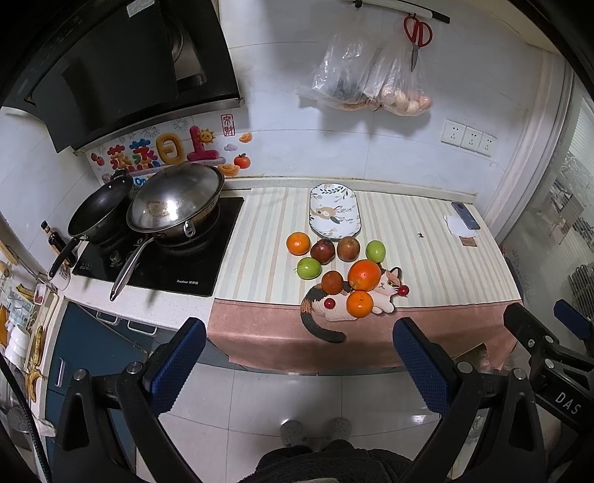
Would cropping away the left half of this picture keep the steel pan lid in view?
No.

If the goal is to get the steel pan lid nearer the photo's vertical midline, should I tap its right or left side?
Left.

